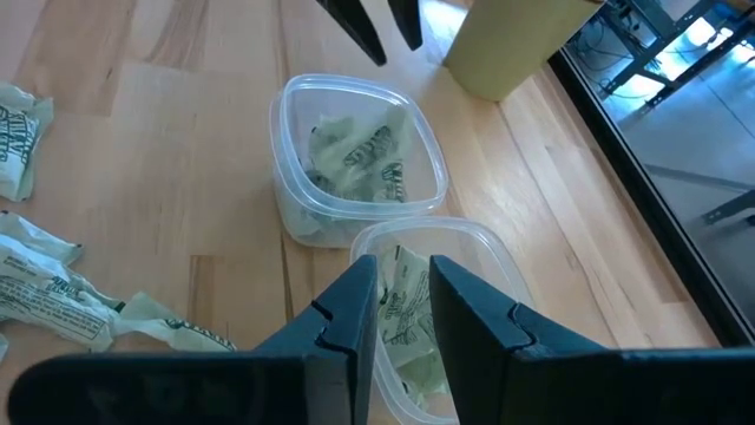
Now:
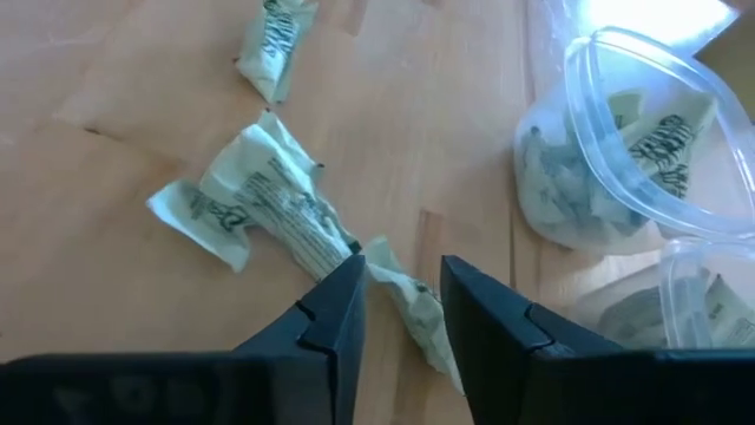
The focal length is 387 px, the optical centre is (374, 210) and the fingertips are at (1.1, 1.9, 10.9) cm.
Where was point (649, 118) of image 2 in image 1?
[363, 133]
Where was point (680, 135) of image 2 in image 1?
[382, 144]
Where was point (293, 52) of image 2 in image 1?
[33, 149]
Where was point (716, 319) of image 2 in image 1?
[406, 277]
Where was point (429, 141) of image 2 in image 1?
[196, 191]
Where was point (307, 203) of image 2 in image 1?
[57, 286]
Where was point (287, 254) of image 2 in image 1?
[52, 334]
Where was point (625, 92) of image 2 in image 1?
[342, 116]
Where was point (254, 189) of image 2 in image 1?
out of view
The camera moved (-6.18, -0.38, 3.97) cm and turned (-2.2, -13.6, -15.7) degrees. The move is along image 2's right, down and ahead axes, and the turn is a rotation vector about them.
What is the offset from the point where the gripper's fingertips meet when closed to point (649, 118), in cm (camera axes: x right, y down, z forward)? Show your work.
Same point in image 1: (363, 133)
Lens distortion: small
Without the rotation = (363, 133) rotated by (2.2, 13.6, 15.7) degrees = (480, 128)
Shift in x = 480 − 649 = -169 px
Pixels from centre = 480 − 374 = 106 px
Depth = (focal length × move right − pixels from centre × move ahead) ÷ shift = (387 × (-6.18) − 106 × 3.97) ÷ (-169) = (-2391.66 − 420.82) ÷ (-169) = -2812.48 ÷ (-169) = 16.6 cm
Right of the camera ≈ 12.0 cm
Down from the camera ≈ -4.0 cm
Offset = (right, down, depth) − fingertips = (12.0, -4.0, 16.6) − (1.1, 1.9, 10.9) = (10.9, -5.9, 5.7) cm
Is that point where the fingertips would close? no
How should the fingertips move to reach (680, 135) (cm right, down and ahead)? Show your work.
Same point in image 1: (382, 144)
Lens distortion: small
Without the rotation = (382, 144) rotated by (2.2, 13.6, 15.7) degrees = (496, 144)
Shift in x = 496 − 680 = -184 px
Pixels from centre = 496 − 374 = 122 px
Depth = (focal length × move right − pixels from centre × move ahead) ÷ shift = (387 × (-6.18) − 122 × 3.97) ÷ (-184) = (-2391.66 − 484.34) ÷ (-184) = -2876 ÷ (-184) = 15.6 cm
Right of the camera ≈ 12.5 cm
Down from the camera ≈ -3.1 cm
Offset = (right, down, depth) − fingertips = (12.5, -3.1, 15.6) − (1.1, 1.9, 10.9) = (11.4, -5.0, 4.7) cm
Is that point where the fingertips would close? no
